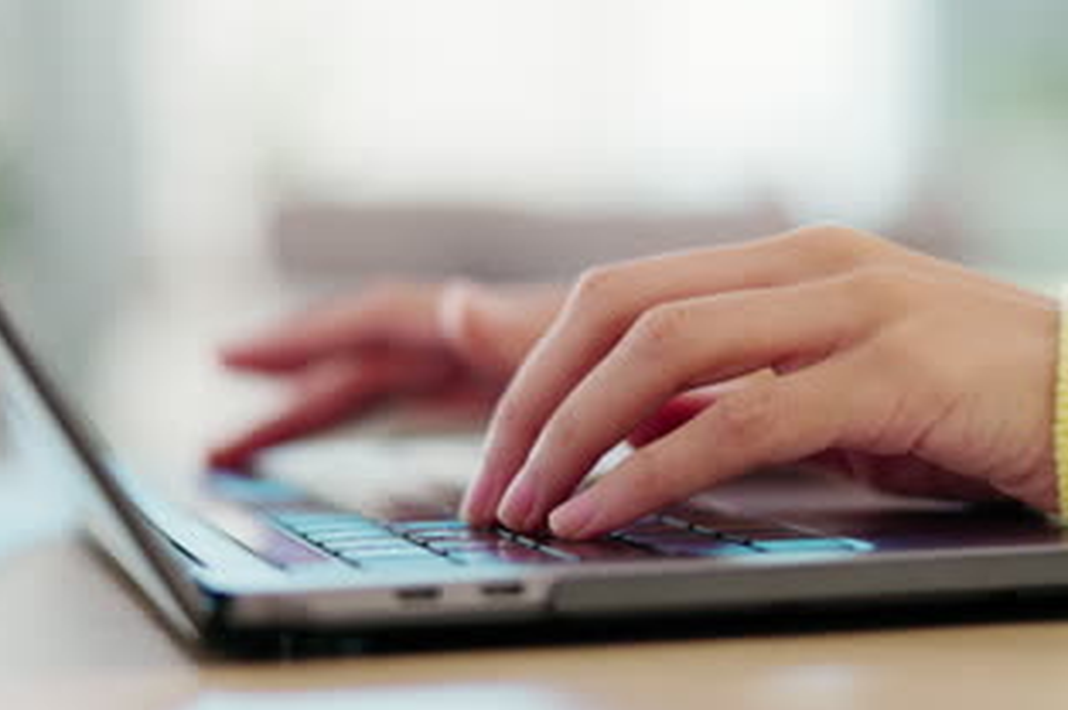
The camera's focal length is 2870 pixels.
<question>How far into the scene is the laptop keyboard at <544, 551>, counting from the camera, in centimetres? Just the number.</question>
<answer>54.7</answer>
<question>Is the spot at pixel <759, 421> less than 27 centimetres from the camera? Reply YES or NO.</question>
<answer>NO</answer>
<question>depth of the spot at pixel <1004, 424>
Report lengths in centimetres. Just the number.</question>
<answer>58.9</answer>
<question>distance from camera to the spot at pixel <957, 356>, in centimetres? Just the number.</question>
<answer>58.6</answer>
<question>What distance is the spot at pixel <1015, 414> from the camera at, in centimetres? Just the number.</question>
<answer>58.8</answer>
